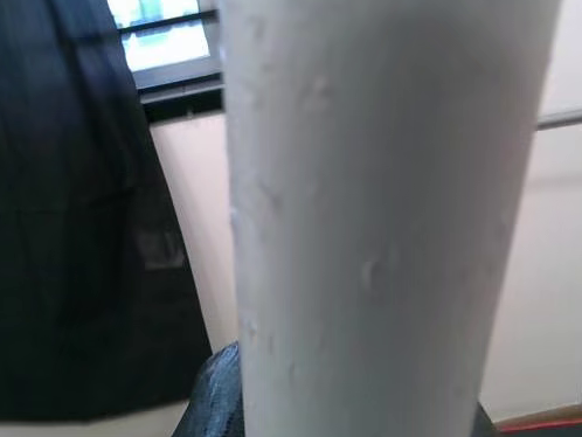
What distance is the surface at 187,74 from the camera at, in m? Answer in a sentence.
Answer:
The camera sees the surface at 187,74 at a depth of 0.715 metres.
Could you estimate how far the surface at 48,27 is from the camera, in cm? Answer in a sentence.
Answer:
Looking through the camera, the surface at 48,27 is about 63.9 centimetres away.
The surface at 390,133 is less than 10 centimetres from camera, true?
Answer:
Yes.
